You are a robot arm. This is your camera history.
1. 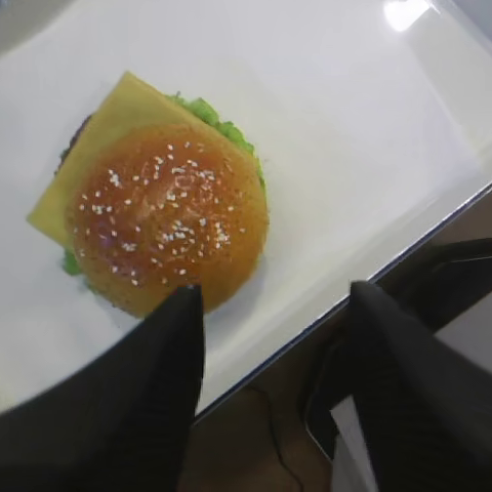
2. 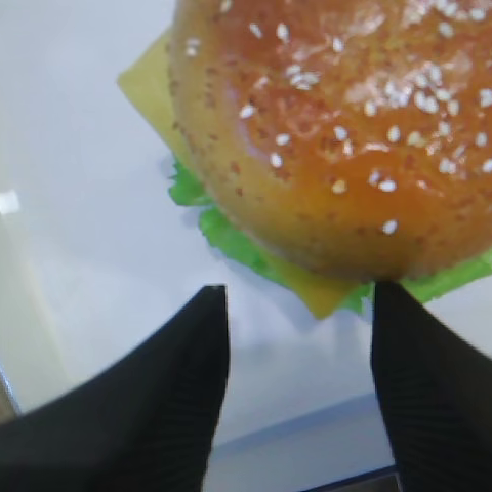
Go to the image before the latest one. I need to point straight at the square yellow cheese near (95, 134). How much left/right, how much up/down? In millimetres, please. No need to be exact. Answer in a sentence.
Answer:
Go 84 mm to the left and 20 mm up.
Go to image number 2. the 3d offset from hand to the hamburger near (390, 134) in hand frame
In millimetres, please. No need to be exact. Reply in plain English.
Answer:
To get to the hamburger near (390, 134): 16 mm to the right, 52 mm up and 15 mm back.
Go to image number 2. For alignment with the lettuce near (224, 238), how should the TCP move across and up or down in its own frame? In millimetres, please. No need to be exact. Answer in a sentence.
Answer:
Adjust 22 mm to the left and 7 mm up.
